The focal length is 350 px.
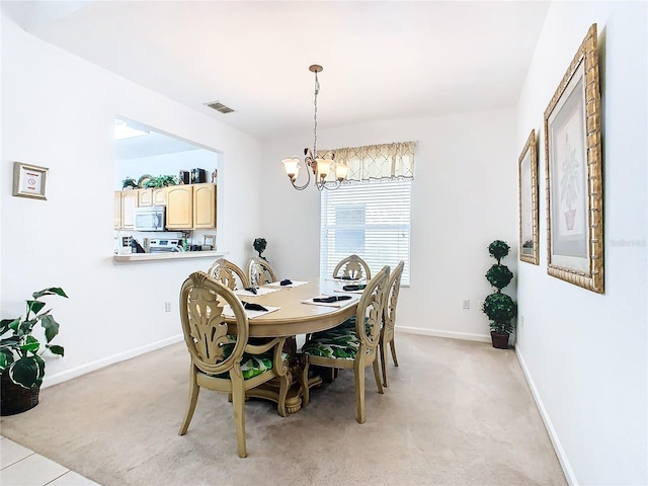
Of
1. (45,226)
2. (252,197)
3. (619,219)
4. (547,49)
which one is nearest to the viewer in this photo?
(619,219)

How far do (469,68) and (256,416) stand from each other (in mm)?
3235

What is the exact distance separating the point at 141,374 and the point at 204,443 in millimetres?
1361

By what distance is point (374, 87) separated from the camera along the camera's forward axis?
3.41m

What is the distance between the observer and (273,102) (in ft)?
12.6

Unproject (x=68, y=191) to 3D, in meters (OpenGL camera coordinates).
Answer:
(-2.13, 0.43, -2.90)

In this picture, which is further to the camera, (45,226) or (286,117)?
(286,117)

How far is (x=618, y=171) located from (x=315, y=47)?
7.38 ft

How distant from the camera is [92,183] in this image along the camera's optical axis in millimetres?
3074

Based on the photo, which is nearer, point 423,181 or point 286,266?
point 423,181

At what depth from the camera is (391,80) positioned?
3.25m

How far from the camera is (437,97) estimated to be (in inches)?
144

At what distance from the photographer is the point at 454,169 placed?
13.6 ft

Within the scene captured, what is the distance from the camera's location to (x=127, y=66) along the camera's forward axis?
10.1 ft

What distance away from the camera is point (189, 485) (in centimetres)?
163

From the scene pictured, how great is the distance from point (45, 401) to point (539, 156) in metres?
3.95

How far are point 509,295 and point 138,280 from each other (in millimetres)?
4001

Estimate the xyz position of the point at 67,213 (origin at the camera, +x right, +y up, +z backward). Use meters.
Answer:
(-2.13, 0.25, -2.88)

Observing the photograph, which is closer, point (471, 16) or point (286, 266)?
point (471, 16)

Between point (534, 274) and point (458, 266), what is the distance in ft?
4.62

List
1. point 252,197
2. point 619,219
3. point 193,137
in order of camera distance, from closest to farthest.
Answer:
point 619,219, point 193,137, point 252,197

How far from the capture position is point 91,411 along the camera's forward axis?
2.33 m

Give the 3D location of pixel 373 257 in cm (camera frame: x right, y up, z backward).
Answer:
(65, -19, -458)
